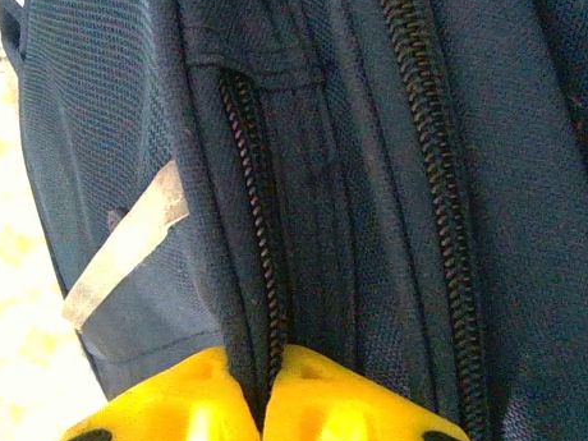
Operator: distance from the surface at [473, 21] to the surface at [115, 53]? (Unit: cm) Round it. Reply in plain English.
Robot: approx 7 cm
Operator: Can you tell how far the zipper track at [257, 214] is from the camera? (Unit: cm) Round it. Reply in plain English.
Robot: About 8 cm from the camera.
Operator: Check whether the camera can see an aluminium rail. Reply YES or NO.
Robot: NO.
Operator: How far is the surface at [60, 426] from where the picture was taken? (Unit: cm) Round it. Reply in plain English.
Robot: It's roughly 68 cm from the lens.
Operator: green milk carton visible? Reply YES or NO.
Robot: NO.
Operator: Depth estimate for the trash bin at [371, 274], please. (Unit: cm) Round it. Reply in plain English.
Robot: No trash bin in view, so I can't say.
